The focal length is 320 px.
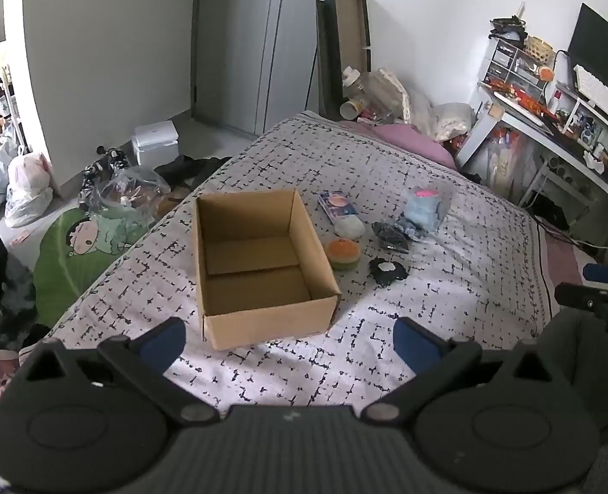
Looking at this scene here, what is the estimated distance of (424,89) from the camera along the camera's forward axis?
1.102 m

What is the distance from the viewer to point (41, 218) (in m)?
0.999

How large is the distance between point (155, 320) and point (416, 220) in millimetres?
485

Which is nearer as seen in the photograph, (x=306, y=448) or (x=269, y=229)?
(x=306, y=448)

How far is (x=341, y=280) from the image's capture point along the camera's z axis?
0.494 meters

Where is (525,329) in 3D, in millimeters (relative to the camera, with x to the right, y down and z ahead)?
(405, 150, 460)

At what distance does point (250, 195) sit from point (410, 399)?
1.385ft

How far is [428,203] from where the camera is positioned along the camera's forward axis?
0.564 m

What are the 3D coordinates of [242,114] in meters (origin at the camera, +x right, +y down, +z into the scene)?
(-0.324, -0.707, 1.564)

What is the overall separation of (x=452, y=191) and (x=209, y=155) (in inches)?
46.26

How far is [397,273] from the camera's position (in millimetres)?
484

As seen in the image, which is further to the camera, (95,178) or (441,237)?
(95,178)

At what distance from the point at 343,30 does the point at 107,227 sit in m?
1.112

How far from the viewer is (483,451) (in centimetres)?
4.3

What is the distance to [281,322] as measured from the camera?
354mm

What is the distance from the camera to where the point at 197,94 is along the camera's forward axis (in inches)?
62.89

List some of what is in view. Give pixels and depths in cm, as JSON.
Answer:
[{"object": "dark bag", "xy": [390, 234], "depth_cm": 53.4}, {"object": "empty cardboard box", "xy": [251, 259], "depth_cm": 48.6}, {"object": "patterned bed cover", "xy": [443, 300], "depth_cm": 47.6}, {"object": "white box", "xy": [153, 142], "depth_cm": 123.5}, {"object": "white pouch", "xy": [349, 228], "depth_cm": 54.6}, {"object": "green cushion", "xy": [81, 249], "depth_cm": 95.3}]

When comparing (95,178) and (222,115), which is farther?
(222,115)
